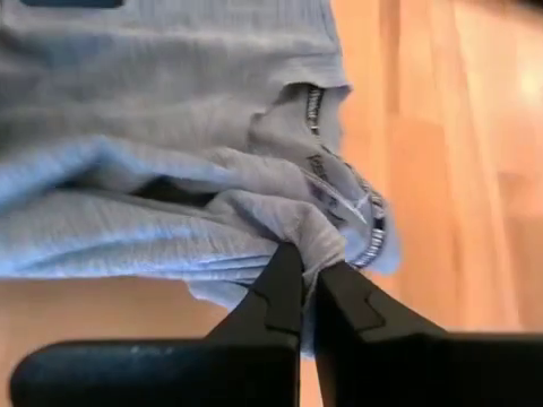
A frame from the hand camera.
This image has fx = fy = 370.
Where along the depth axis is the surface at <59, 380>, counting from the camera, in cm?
Roughly 3.4 centimetres from the viewpoint.
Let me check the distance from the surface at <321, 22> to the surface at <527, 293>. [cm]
It comes to 21.7 centimetres.
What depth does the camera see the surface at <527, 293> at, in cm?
Roughly 24.4 centimetres.
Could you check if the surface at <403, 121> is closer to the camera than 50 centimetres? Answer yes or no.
yes
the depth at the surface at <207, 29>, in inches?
I'd estimate 6.9 inches.
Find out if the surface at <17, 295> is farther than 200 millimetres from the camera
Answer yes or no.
no
